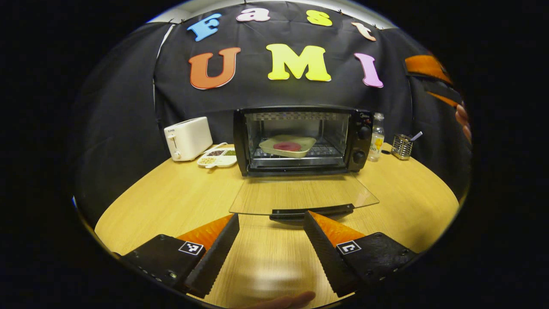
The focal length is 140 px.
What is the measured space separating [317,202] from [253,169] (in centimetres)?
17.5

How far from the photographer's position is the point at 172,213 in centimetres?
20.9

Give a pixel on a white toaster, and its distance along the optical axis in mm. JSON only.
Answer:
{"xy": [187, 137], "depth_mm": 426}

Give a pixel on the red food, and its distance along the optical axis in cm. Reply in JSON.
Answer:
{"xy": [287, 146], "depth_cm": 37.9}

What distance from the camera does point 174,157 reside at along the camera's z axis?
434 millimetres

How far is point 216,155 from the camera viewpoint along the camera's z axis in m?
0.472

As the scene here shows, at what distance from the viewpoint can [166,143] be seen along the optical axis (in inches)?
26.67

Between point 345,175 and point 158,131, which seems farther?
point 158,131

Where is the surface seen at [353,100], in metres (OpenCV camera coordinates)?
(0.446, -0.351, 0.629)

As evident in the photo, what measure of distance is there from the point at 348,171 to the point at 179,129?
552 mm

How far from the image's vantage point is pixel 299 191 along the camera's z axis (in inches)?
11.46

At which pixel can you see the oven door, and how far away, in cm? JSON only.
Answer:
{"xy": [302, 193], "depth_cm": 28.4}

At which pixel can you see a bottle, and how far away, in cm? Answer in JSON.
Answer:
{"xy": [377, 137], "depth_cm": 36.0}

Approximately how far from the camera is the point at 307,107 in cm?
27.0

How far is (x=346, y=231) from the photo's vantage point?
8.8 cm

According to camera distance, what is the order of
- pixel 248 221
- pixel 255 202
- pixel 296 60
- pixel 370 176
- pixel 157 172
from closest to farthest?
pixel 248 221
pixel 255 202
pixel 370 176
pixel 157 172
pixel 296 60

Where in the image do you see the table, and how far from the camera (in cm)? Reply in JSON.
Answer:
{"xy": [170, 202], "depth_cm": 24.3}

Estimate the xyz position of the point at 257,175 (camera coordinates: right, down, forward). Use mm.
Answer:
(-46, 63, 365)

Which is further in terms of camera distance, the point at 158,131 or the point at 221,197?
the point at 158,131

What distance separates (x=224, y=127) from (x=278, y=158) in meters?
0.488

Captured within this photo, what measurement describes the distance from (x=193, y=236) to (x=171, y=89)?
35.54 inches

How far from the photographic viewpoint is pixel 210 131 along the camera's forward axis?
70.1 centimetres
